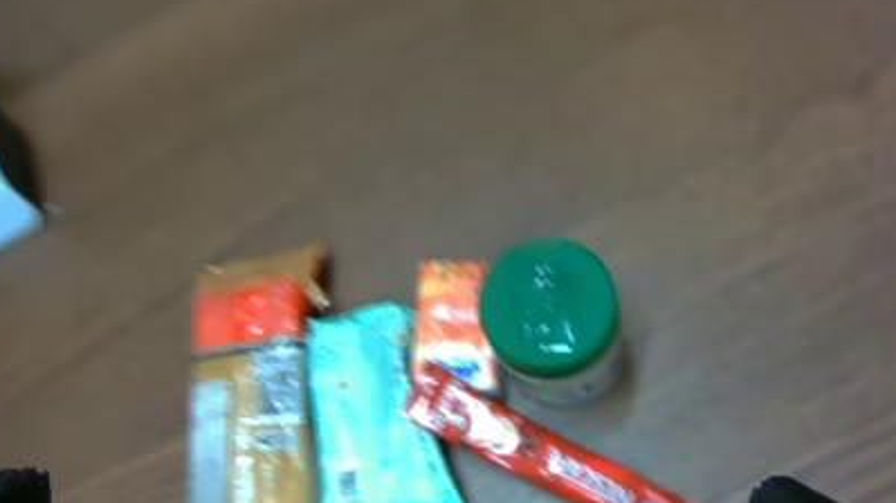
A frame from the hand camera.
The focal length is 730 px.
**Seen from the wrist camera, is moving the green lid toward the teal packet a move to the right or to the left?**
left

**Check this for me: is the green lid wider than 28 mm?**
yes

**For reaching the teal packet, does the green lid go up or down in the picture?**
down

